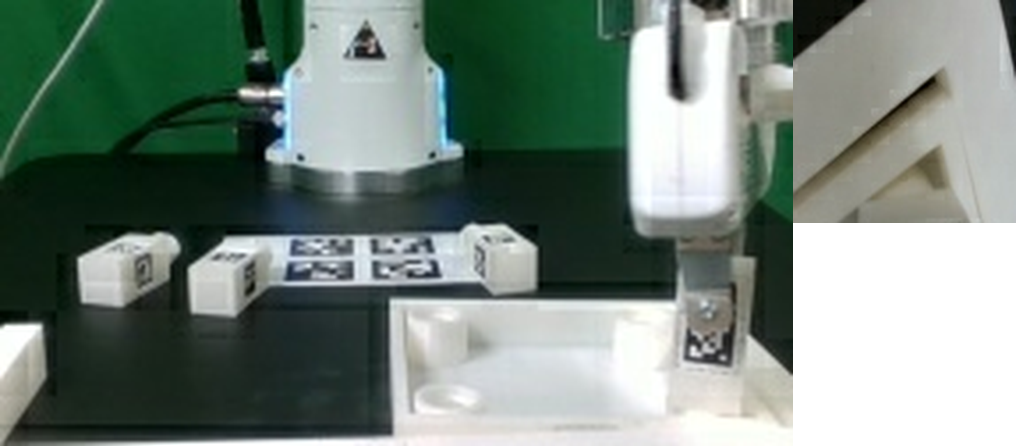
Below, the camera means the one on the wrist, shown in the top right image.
1. Need depth of the tray at pixel (858, 125) from the camera. Roughly is fine. Write numbers in words.
Four inches.
2. Estimate the camera's range to the point at (1003, 129). Roughly is fine. Write numbers in words.
Five inches.
3. I need to know if the point at (962, 113) is closer than 2 inches to the camera.
No.
4. What's the depth to the point at (869, 1)? Roughly is fine. Write numbers in words.
Four inches.
